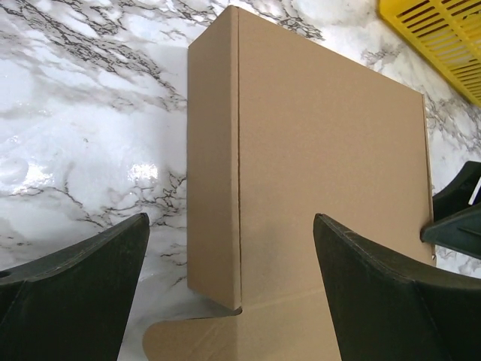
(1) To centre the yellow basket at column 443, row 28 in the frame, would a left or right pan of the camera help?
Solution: right
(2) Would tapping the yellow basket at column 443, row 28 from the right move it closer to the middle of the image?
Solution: yes
